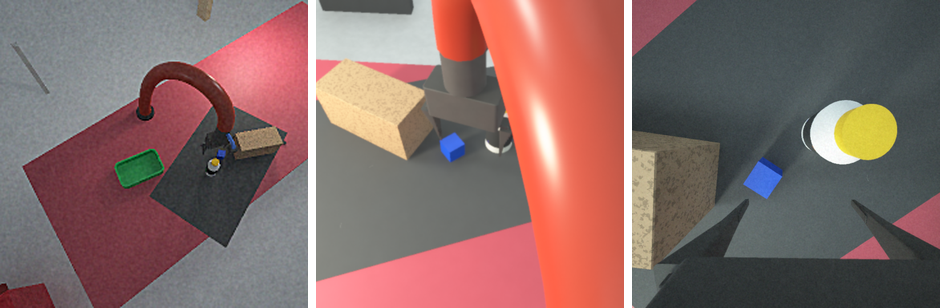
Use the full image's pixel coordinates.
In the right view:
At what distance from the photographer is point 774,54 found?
0.175 m

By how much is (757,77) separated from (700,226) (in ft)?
0.689

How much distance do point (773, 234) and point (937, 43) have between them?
0.315 meters

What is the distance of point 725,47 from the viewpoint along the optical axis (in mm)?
173

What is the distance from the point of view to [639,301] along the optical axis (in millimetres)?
216

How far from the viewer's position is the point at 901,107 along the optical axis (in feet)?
0.606

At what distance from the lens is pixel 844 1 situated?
16.8cm

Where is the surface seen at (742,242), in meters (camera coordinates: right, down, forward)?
(-0.061, 0.124, 0.206)

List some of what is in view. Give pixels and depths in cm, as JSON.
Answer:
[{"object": "block", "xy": [764, 177], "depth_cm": 16.2}, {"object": "bottle", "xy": [850, 132], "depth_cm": 8.0}]

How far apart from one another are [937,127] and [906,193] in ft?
0.304

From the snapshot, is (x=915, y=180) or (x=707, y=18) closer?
(x=707, y=18)

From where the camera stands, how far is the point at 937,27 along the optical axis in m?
0.173

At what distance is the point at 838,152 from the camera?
0.327 feet

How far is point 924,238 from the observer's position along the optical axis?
0.210m

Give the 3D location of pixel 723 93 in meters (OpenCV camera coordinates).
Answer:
(-0.075, -0.074, 0.180)

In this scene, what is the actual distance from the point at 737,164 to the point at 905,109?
0.223m

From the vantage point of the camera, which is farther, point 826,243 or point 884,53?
point 826,243
